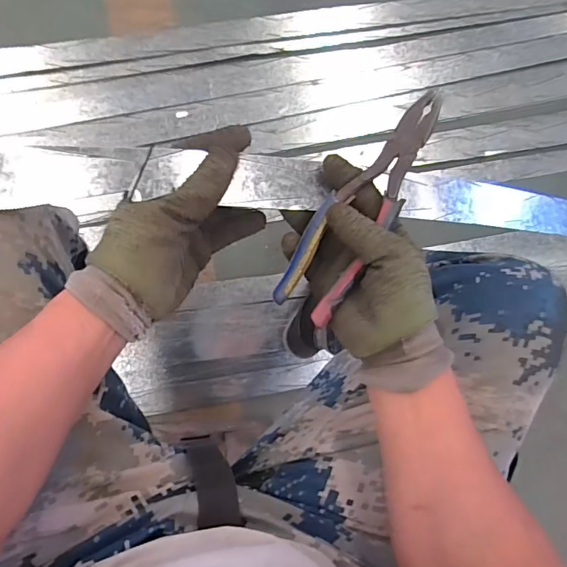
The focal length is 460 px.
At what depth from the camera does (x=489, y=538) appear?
31.3 centimetres

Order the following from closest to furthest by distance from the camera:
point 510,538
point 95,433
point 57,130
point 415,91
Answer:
point 510,538 → point 95,433 → point 57,130 → point 415,91

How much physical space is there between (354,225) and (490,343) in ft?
0.519

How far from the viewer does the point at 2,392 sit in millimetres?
278

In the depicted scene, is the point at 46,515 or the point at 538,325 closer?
the point at 46,515

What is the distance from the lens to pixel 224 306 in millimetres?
853

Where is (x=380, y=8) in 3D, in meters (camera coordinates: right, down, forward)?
(0.192, -0.546, 0.917)

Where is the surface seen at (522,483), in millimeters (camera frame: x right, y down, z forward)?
(721, 603, 1394)

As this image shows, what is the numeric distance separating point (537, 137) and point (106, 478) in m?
0.979

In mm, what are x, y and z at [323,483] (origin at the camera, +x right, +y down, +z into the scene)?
(35, 176, 407)

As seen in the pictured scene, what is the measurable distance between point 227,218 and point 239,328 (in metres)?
0.477

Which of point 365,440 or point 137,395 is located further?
point 137,395

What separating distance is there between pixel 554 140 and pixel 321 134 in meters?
0.491

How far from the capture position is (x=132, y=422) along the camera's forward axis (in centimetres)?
42.1

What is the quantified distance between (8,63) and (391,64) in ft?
2.302

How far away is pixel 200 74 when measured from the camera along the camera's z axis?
2.786ft

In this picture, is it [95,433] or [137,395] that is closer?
[95,433]

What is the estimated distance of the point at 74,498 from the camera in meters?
0.356

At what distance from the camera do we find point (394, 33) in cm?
90.9

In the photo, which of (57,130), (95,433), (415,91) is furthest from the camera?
(415,91)

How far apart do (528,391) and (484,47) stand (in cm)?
80.0

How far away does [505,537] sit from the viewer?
0.311 metres

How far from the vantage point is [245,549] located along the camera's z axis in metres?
0.304
